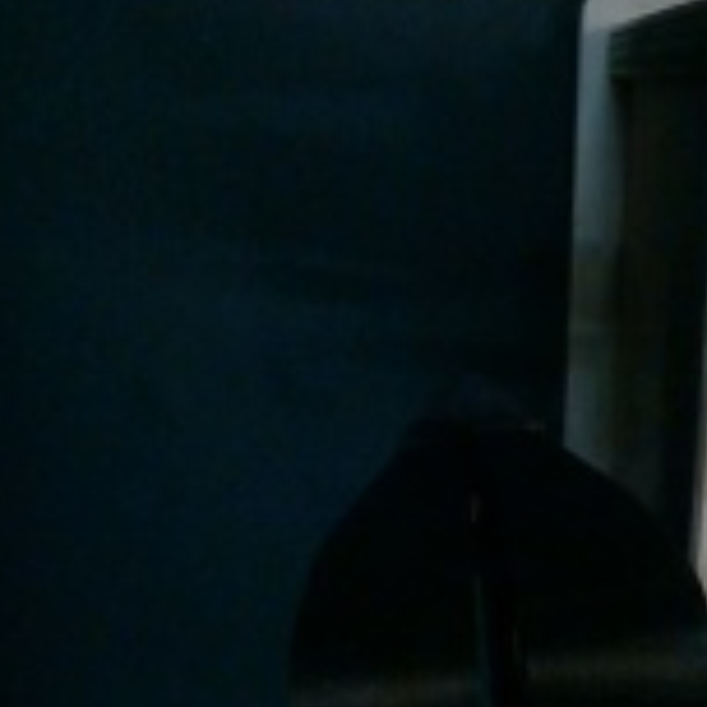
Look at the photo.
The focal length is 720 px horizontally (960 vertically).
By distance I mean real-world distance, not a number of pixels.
The direct distance between the spot at 90,48 and the spot at 164,80 works out to 2.9 centimetres.
From where the picture was taken, the spot at 164,80 is about 27.4 centimetres away.
The depth of the spot at 228,113 is 27.0 centimetres.
The photo places the spot at 270,136 at a depth of 26.8 centimetres.
The distance of the spot at 362,404 from the spot at 270,136 is about 8.3 centimetres.
The direct distance between the spot at 228,113 and the spot at 487,242 works out to 10.2 centimetres.
The camera sees the spot at 487,242 at a depth of 26.4 centimetres.
